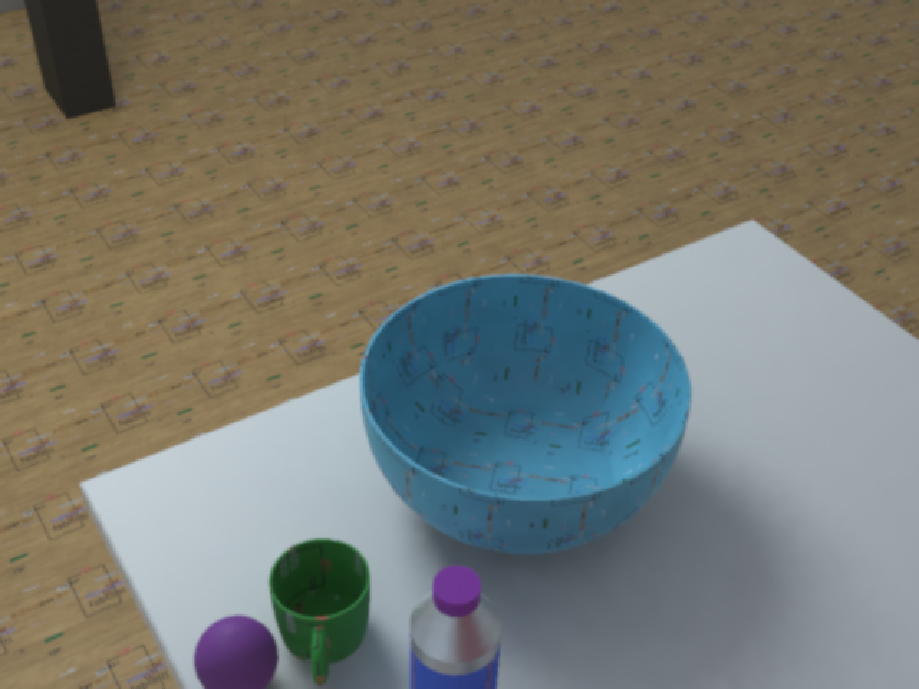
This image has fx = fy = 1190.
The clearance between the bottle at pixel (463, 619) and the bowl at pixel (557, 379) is 6.2 centimeters.
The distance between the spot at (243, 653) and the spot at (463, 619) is 15.7 centimeters.
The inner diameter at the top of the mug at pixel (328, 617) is 6.6 centimeters.
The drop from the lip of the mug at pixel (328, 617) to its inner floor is 5.7 centimeters.
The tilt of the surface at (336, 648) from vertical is 6°.
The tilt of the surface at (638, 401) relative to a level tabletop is 63°.
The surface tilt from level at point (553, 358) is 61°.
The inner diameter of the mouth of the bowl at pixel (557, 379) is 24.6 centimeters.
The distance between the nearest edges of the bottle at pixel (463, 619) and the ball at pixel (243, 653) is 9.1 centimeters.
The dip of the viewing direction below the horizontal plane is 41°.
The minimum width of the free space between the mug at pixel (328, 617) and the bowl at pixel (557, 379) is 5.4 centimeters.
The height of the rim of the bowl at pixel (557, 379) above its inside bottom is 10.8 centimeters.
